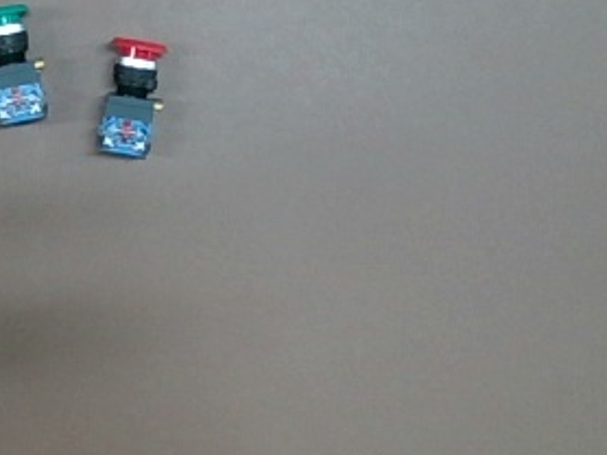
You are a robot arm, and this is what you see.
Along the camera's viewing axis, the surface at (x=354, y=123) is 60.7 centimeters out.
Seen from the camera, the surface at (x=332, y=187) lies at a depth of 61.1 centimeters.
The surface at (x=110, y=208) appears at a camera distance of 58.3 centimeters.
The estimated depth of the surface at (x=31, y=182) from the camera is 56.9 centimeters.
